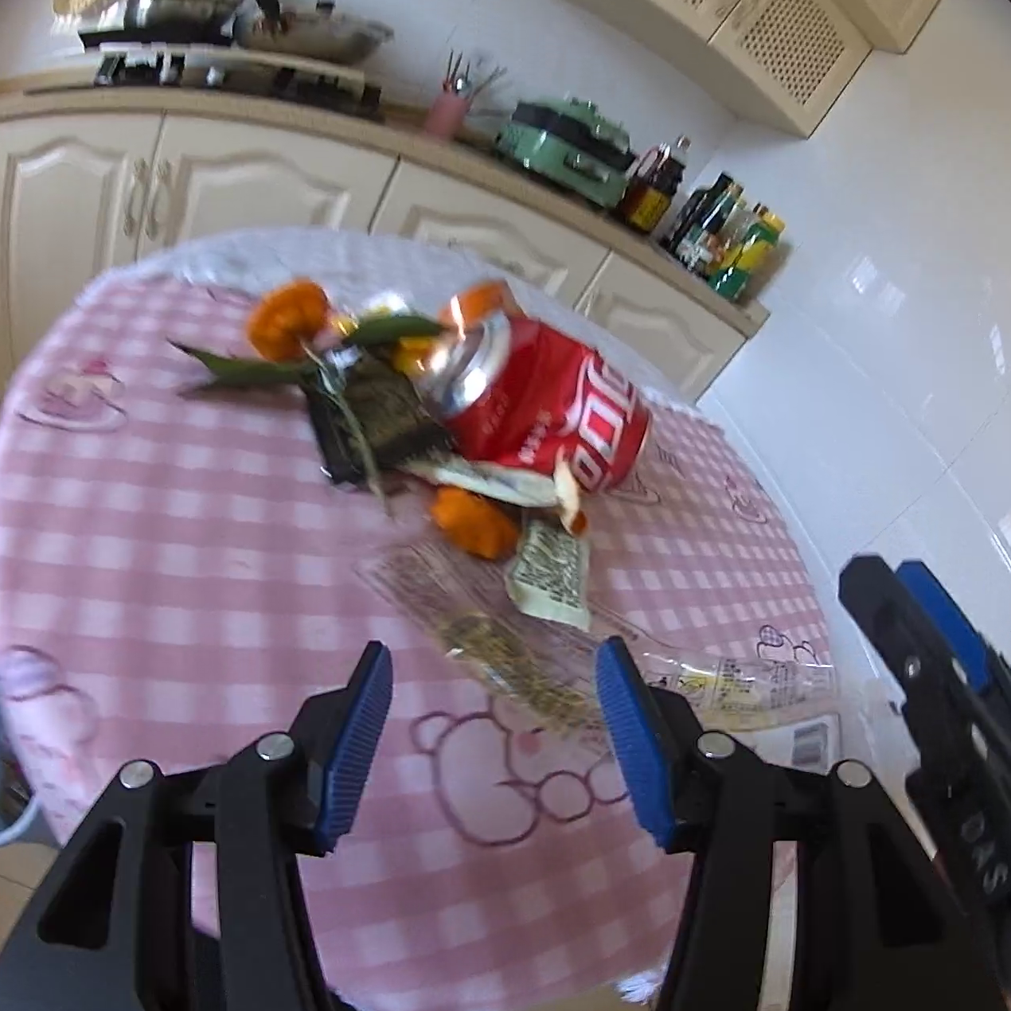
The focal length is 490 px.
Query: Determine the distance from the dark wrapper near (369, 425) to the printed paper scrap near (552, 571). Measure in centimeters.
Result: 9.8 cm
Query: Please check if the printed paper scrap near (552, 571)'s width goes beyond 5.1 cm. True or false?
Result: false
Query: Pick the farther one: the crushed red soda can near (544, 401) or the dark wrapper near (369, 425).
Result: the crushed red soda can
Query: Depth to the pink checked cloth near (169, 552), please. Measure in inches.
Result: 5.4 in
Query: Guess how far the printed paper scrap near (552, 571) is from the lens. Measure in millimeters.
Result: 199 mm
